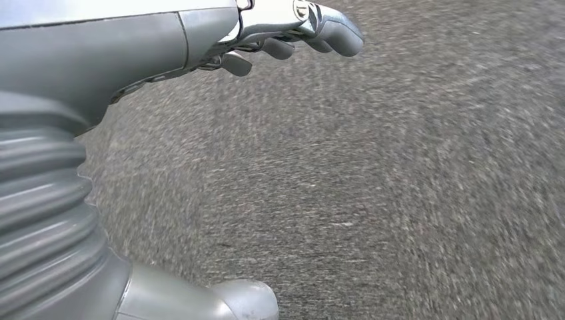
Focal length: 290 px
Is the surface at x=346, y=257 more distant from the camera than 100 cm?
no
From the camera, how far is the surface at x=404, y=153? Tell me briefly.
Approximately 58.3 cm.
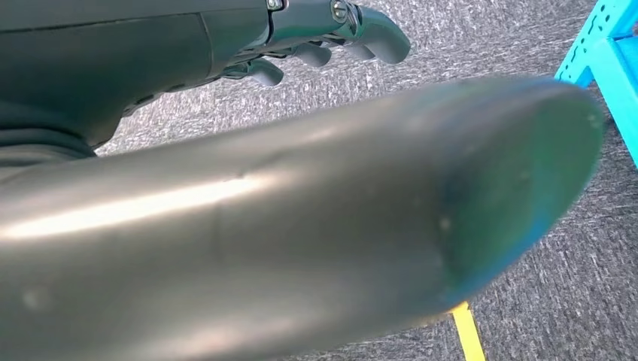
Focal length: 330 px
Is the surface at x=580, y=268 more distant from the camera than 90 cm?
no
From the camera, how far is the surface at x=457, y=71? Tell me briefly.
Approximately 65.3 cm.
